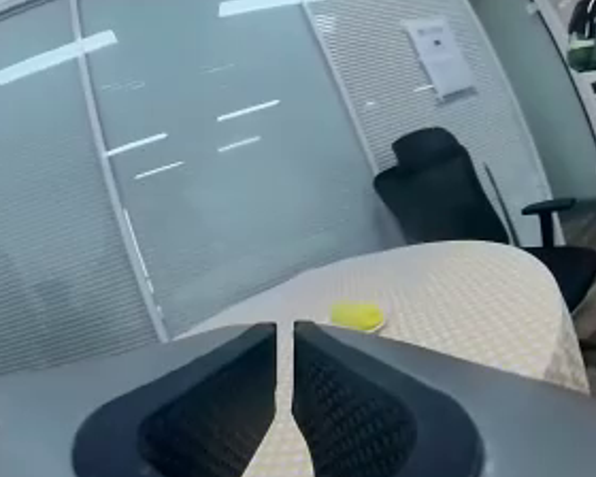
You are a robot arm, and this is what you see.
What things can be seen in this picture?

A black gripper, a table with a pale patterned cloth, a small yellow object, a black office chair, glass partitions with blinds and a sheet of paper.

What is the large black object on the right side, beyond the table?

An office chair

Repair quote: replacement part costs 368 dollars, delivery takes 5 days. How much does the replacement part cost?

The replacement part costs 368 dollars.

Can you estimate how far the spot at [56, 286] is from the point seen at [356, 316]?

1.19 m

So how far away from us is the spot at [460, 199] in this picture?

1.33 m

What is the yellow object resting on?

The table with the pale cloth

